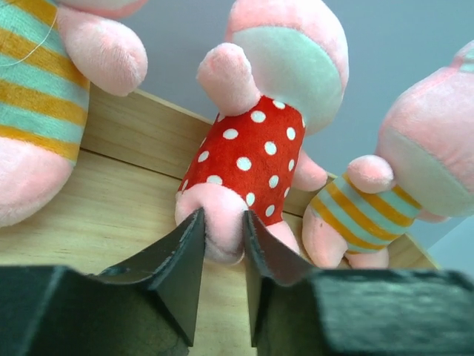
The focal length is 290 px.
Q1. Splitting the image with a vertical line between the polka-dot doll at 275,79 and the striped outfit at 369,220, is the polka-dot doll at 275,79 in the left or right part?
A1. left

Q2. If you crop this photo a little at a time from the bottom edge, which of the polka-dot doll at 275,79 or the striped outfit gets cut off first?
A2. the striped outfit

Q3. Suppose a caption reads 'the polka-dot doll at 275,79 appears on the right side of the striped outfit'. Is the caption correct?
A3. no

